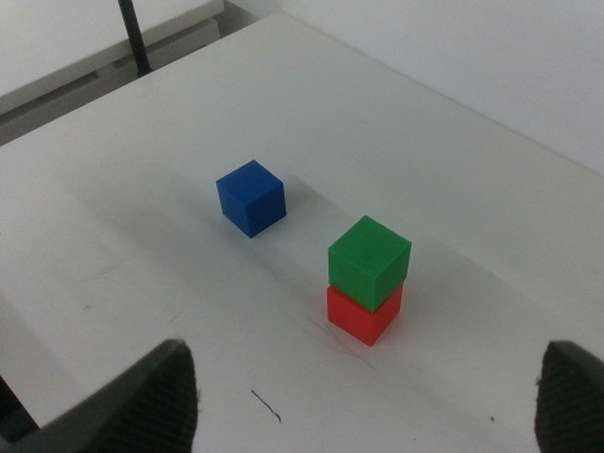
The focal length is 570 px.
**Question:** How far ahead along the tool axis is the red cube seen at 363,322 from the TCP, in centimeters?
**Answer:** Approx. 33.8 cm.

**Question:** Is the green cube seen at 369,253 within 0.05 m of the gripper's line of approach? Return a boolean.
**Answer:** False

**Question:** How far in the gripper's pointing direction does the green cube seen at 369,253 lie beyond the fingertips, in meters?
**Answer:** Approx. 0.326 m.

